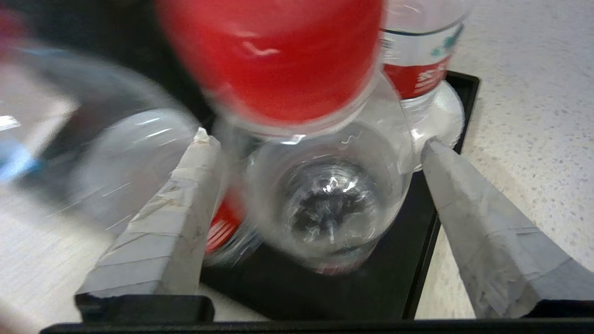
**Question:** How far is the spot at (x=577, y=147) from me, looking through this camera? (in centimetres) A rough figure will do.
**Answer:** 23 cm

**Question:** How far is the spot at (x=526, y=38) from me, looking through this camera? (in centimetres) A rough figure will do.
**Answer:** 27 cm

**Question:** How far is the spot at (x=428, y=128) from me, looking through this camera? (in centimetres) A rough figure will do.
**Answer:** 24 cm

**Question:** How far is the spot at (x=429, y=294) from me, looking through this camera? (in centimetres) A rough figure will do.
**Answer:** 21 cm

